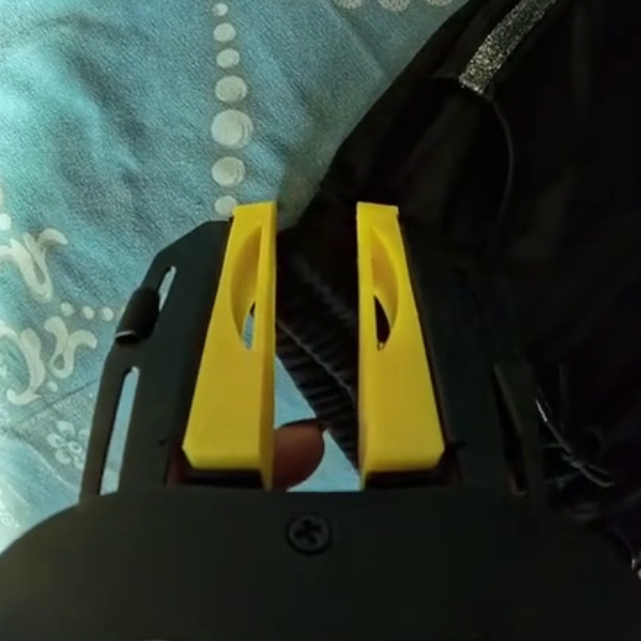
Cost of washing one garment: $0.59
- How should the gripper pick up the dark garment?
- Pinch a loose fold of the fabric between the jaws and lift it slowly so it doesn't snag.
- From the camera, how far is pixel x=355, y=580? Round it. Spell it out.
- Five centimetres.
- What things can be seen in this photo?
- A black gripper with yellow jaws, a fingertip, a black garment and a patterned cloth are in view.
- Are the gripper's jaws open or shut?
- They are open.
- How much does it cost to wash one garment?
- $0.59
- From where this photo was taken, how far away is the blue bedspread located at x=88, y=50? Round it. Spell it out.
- Seventeen centimetres.
